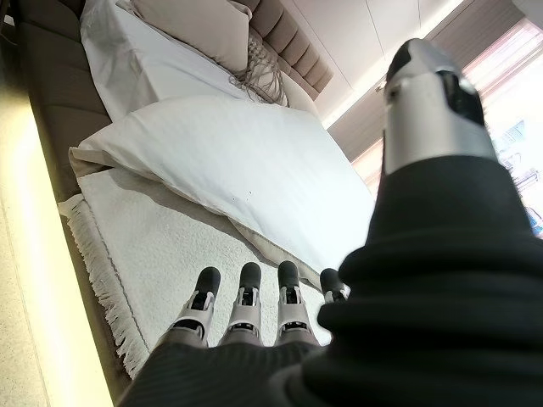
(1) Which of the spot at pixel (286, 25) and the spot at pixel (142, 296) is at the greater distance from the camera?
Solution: the spot at pixel (286, 25)
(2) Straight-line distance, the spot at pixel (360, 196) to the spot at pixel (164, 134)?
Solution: 66.9 cm
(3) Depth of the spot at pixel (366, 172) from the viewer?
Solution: 341.7 cm
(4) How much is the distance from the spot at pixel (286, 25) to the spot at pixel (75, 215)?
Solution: 168.9 cm
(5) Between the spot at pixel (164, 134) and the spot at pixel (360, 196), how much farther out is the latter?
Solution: 38.7 cm
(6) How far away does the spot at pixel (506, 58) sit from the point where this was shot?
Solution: 261.6 cm
